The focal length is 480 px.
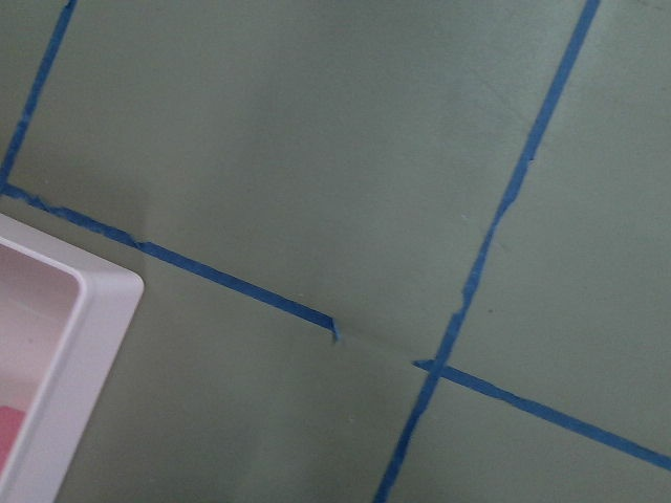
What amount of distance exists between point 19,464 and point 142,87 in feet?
0.955

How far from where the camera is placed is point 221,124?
0.397 meters

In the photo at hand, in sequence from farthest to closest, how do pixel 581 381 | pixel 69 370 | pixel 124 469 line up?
1. pixel 124 469
2. pixel 581 381
3. pixel 69 370

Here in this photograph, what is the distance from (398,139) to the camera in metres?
0.386

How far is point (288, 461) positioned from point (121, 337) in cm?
16.7

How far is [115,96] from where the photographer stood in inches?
15.91

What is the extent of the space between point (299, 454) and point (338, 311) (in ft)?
0.388

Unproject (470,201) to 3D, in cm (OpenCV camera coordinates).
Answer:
(10.5, -3.8, 38.1)

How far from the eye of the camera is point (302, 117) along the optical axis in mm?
392

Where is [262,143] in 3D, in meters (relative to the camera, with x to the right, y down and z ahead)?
(-0.060, -0.087, 0.394)

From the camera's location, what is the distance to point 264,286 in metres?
0.392

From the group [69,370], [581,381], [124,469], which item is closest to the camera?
[69,370]

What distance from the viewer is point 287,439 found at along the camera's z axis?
389 millimetres

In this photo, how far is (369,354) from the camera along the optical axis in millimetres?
385

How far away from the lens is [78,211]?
0.404 m

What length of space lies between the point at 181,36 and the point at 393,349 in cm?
31.0

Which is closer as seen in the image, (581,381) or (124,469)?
(581,381)

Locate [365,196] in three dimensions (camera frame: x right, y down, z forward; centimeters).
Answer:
(2.3, -4.3, 38.7)

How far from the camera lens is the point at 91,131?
405mm

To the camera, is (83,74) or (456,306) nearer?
(456,306)

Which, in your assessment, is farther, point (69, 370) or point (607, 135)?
point (607, 135)

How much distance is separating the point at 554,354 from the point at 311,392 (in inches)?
7.53

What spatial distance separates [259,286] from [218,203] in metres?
0.076
